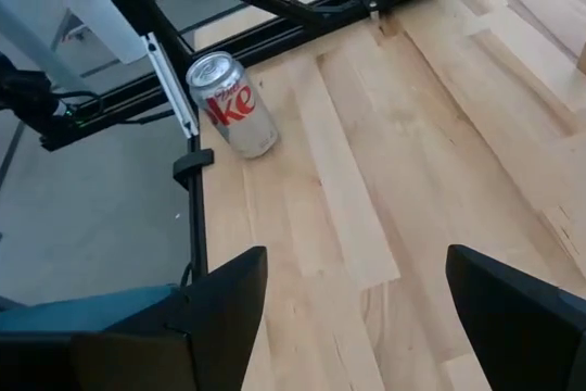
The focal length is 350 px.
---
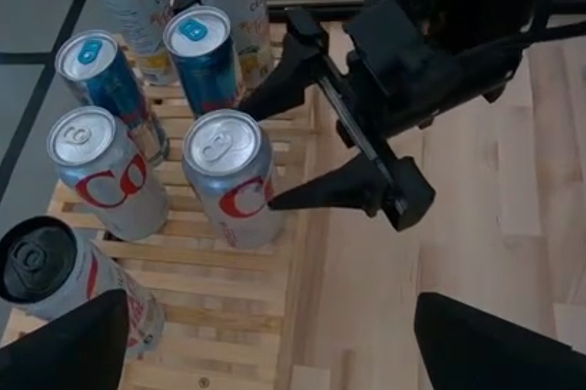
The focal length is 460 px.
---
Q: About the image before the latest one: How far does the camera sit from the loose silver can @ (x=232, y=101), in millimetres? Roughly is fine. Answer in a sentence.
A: I'd say 380 mm.
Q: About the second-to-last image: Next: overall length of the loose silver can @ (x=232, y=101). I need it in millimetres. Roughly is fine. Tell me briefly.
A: 128 mm end to end.
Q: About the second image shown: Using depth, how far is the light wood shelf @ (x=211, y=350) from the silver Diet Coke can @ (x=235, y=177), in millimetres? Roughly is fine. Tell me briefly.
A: 153 mm
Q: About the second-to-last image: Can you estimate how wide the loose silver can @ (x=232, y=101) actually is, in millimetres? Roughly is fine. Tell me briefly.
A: Close to 61 mm.
